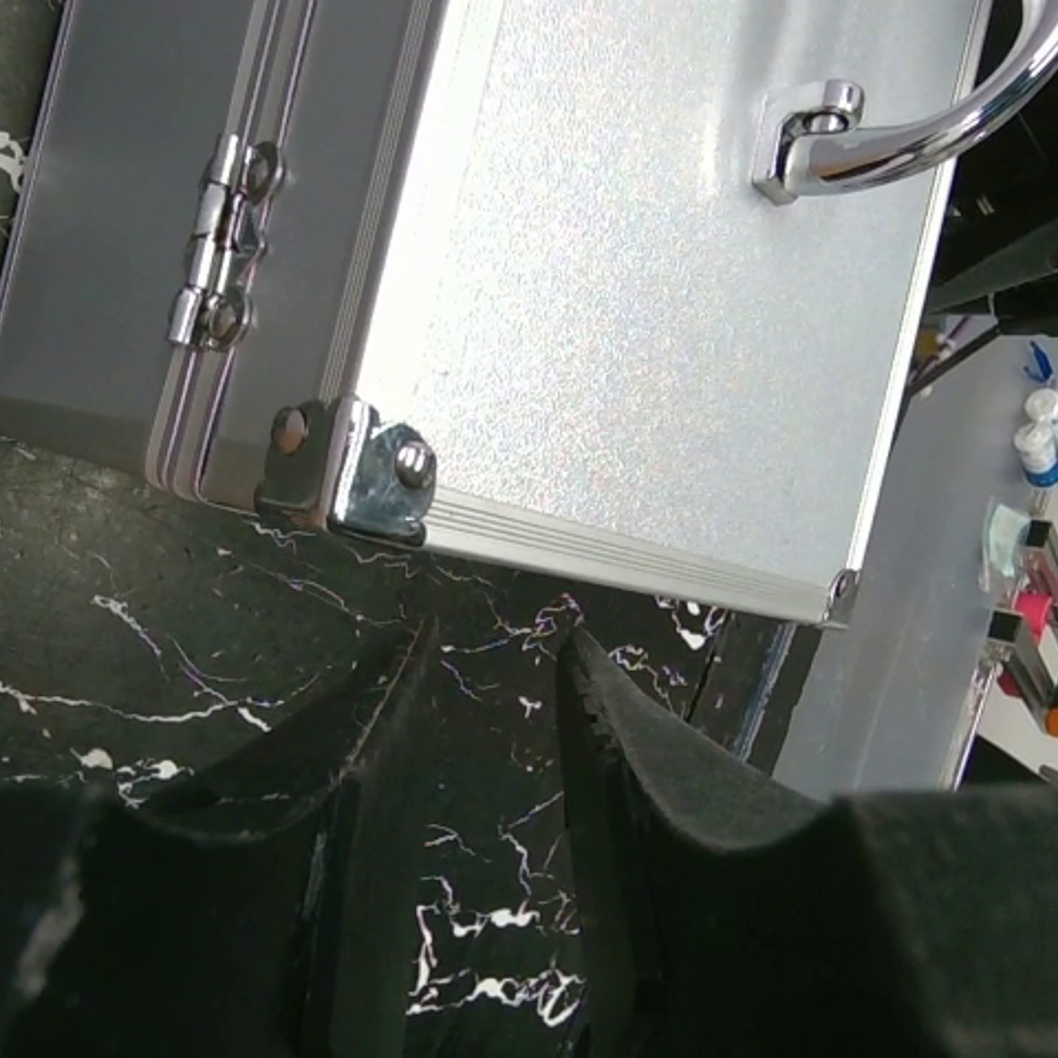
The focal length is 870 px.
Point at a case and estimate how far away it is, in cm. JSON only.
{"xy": [488, 307], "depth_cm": 11.4}
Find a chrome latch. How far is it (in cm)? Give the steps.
Location: (243, 175)
Edge pixels: (203, 349), (248, 149)
Size in pixels = √((248 − 203)² + (349 − 149)²) = 205 px
True size ≈ 3.1 cm
Distance = focal length × true size / size in pixels = 870 × 3.1 / 205 = 13.2 cm
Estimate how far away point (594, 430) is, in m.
0.133
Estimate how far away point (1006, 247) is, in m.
0.256
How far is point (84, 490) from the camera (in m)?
0.234
